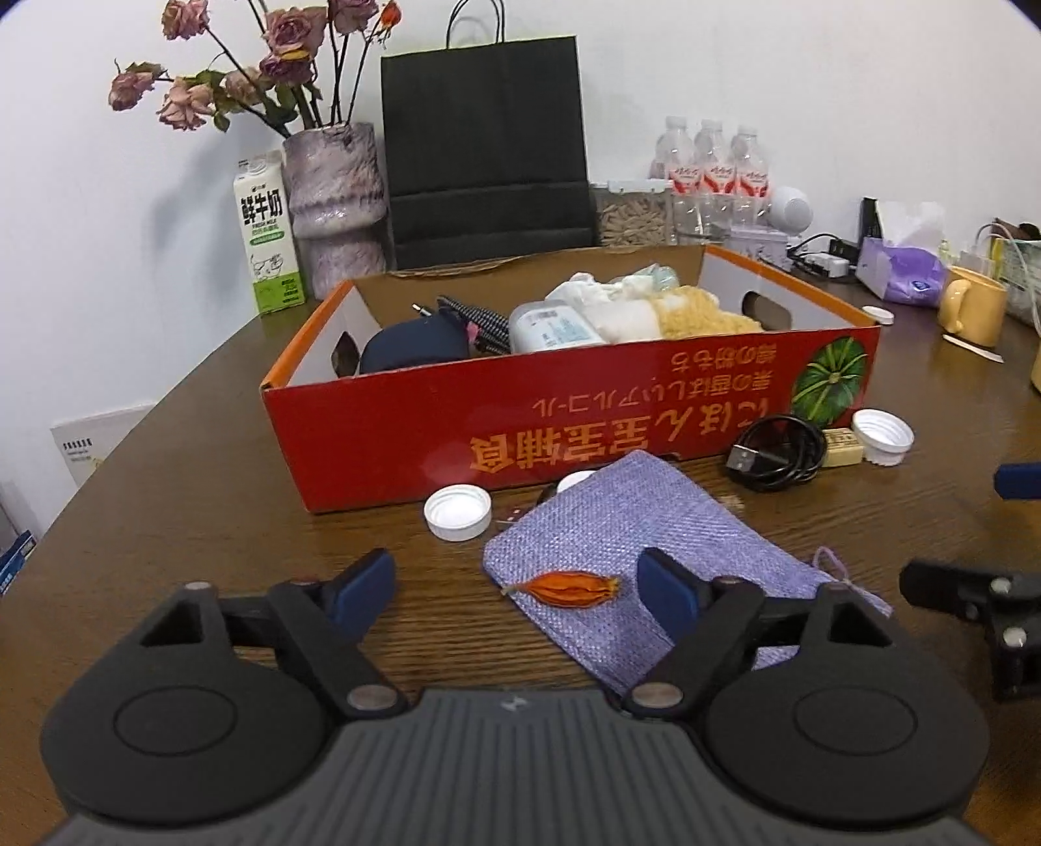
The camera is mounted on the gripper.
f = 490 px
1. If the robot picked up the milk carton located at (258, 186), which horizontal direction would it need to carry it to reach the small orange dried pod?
right
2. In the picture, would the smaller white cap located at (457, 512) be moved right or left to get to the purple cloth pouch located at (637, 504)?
right
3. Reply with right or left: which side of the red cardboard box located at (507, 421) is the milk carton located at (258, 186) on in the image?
left
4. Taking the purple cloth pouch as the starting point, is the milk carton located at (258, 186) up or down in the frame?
up
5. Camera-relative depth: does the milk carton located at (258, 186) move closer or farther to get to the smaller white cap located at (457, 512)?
closer
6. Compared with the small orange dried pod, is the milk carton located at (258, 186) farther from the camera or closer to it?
farther
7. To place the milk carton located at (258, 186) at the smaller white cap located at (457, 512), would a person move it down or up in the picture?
down
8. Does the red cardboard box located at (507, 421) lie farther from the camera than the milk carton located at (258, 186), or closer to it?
closer
